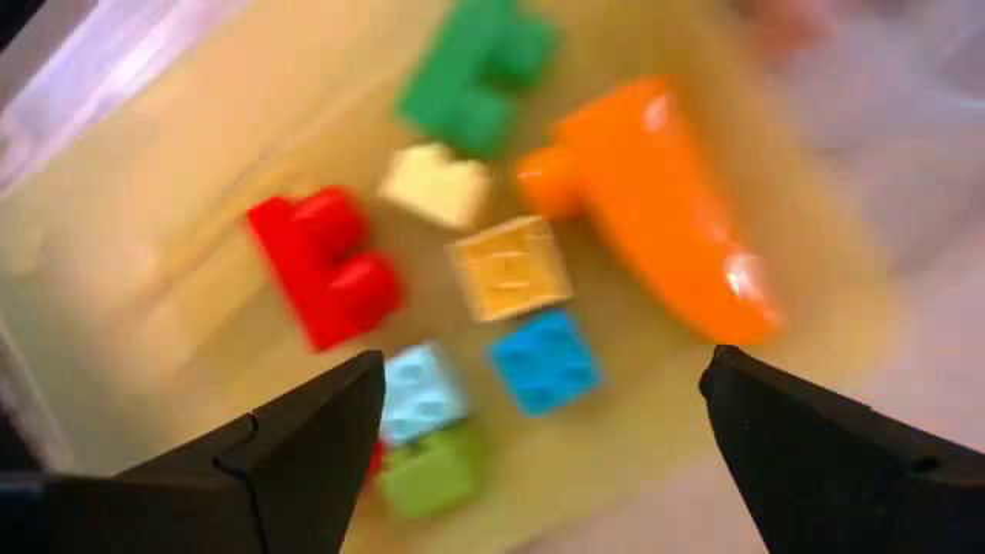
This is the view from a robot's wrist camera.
How far apart are the fingertips and the small yellow cube at <508, 268>?
(1) 4.2 cm
(2) 14.4 cm
(3) 7.8 cm
(4) 26.6 cm
Answer:
3
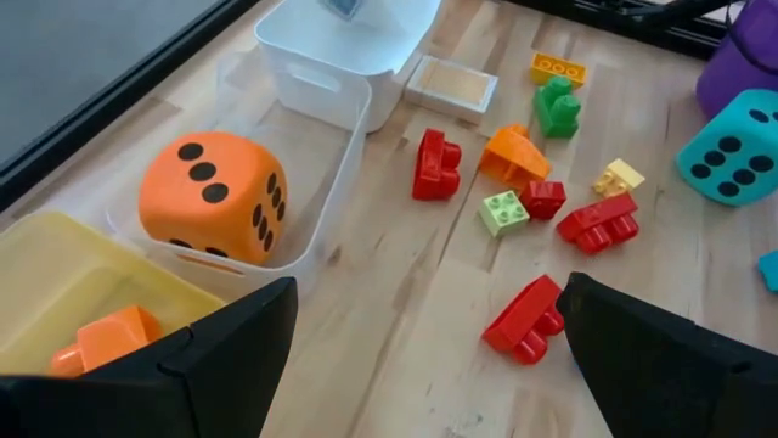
How far apart are the fingertips and the orange die at <220, 196>?
(1) 52.9 cm
(2) 86.5 cm
(3) 19.8 cm
(4) 32.4 cm
Answer:
3
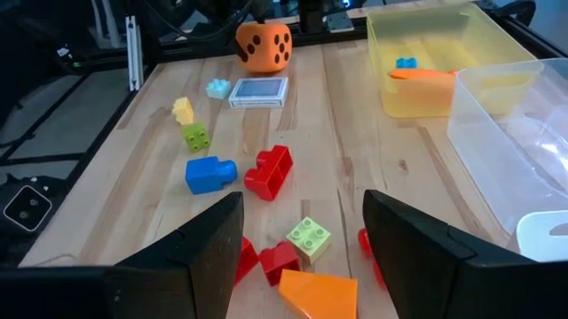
How far apart are the fingertips and the blocks at <268, 171>?
(1) 22.4 cm
(2) 5.9 cm
(3) 14.3 cm
(4) 9.2 cm
Answer:
1
